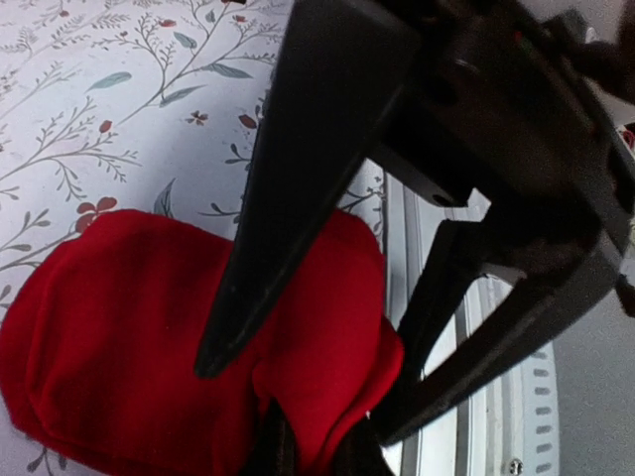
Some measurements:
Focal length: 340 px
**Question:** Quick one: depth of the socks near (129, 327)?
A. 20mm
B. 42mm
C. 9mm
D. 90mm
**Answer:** D.

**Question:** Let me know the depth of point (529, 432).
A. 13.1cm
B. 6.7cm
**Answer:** A.

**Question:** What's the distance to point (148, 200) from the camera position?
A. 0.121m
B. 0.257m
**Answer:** A.

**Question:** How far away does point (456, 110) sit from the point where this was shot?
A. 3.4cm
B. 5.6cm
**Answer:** B.

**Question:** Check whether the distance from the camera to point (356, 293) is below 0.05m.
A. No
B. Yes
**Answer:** A.

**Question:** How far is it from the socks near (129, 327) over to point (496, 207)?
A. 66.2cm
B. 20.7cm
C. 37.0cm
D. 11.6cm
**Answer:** D.

